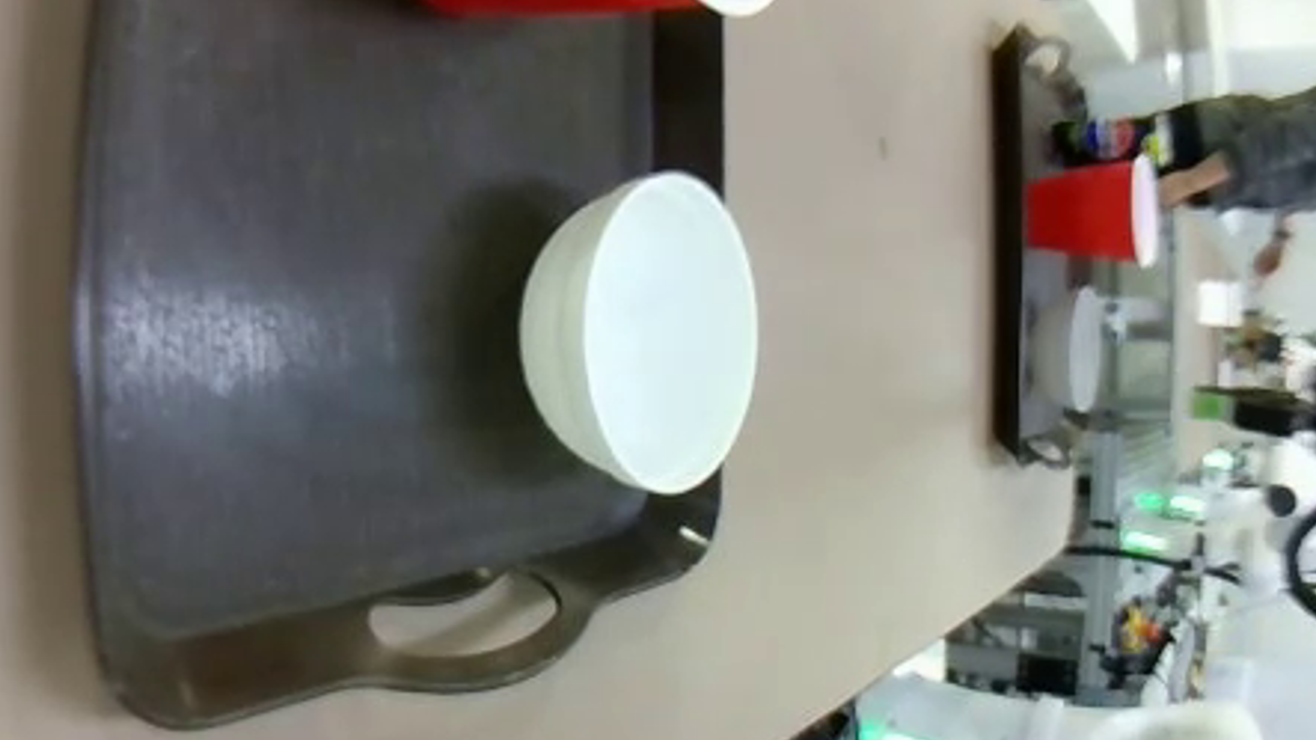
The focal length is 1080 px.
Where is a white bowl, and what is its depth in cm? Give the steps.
Position in the image: (640, 295)
Edges: (638, 182), (638, 485)
Size in the image = 485 - 182 = 303 px
Actual size: about 10.1 cm
Distance = focal length * actual size / size in the image = 1080 * 10.1 / 303 = 36.0 cm
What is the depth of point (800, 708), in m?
0.617
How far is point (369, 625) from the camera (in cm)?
32.7
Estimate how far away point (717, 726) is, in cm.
53.3
